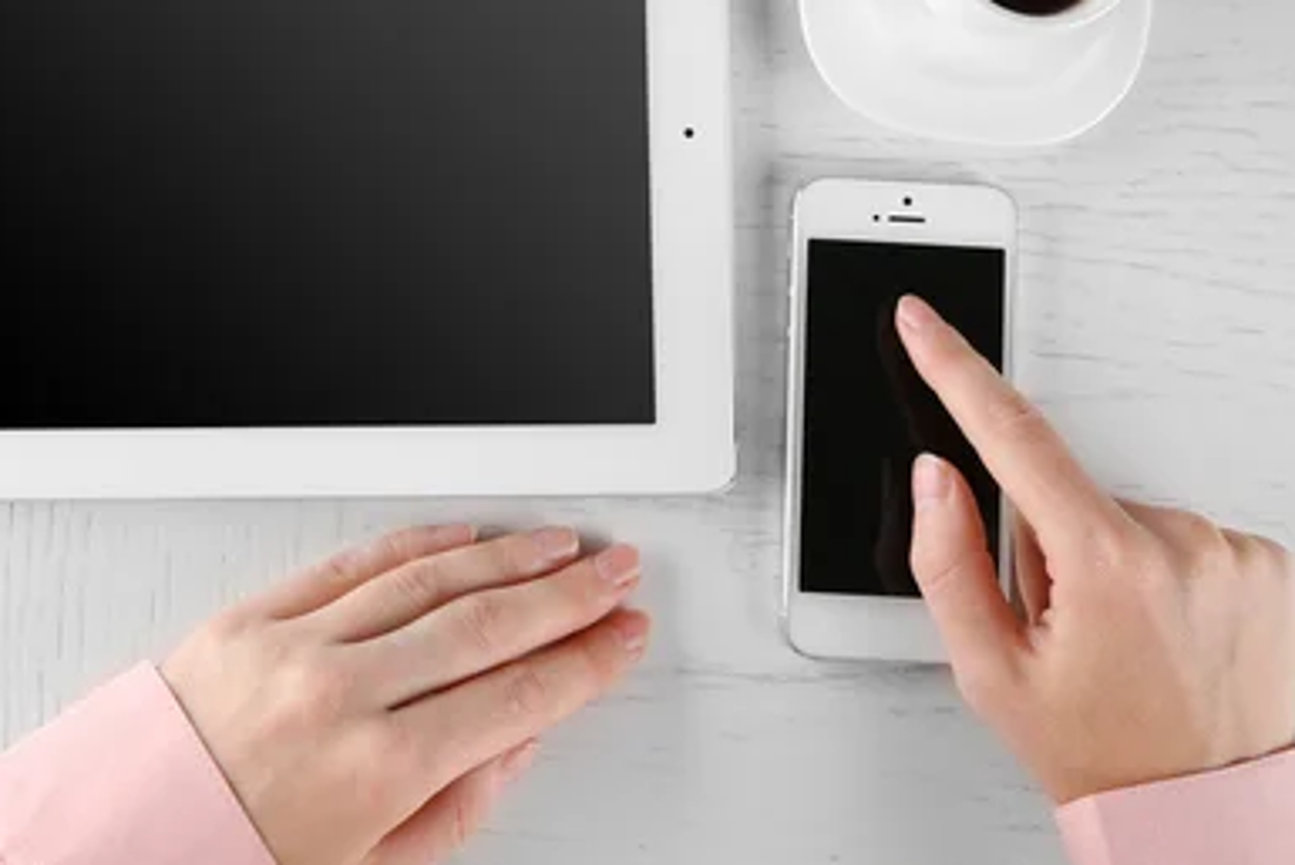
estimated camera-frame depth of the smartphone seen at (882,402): 0.703 m
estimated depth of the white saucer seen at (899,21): 0.693 m
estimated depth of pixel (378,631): 0.684 m
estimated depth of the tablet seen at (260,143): 0.695 m
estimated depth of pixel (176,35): 0.695 m
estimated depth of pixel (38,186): 0.690 m
